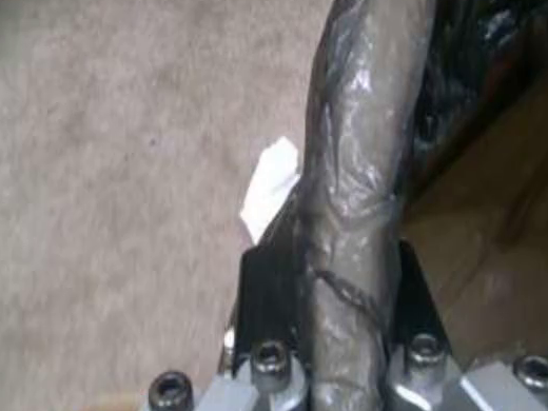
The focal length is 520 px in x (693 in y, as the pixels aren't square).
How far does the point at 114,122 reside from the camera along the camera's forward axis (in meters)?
0.60

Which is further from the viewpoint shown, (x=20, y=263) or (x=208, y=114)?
(x=208, y=114)

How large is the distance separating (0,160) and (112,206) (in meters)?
0.14

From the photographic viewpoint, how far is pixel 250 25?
2.381 ft

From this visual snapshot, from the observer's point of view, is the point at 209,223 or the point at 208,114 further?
the point at 208,114

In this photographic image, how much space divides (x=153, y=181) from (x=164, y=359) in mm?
164

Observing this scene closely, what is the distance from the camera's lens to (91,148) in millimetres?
578

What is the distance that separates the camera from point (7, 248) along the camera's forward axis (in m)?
0.50

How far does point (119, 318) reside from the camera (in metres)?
0.46

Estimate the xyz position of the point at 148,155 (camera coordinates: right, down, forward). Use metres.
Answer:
(-0.139, -0.042, 0.572)

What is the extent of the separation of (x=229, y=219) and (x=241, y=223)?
1.4 centimetres

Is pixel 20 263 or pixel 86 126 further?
pixel 86 126

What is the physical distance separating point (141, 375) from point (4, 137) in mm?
290

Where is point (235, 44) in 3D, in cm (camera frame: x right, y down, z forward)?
(-5.1, -16.2, 69.7)

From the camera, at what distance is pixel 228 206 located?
0.54 metres

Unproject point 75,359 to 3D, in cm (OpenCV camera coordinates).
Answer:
(-17.0, 10.0, 44.1)

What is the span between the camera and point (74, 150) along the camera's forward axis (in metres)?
0.57

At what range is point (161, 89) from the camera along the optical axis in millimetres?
638

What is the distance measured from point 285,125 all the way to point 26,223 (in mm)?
292

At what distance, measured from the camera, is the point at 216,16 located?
73.2 centimetres

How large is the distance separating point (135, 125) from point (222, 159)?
111 millimetres
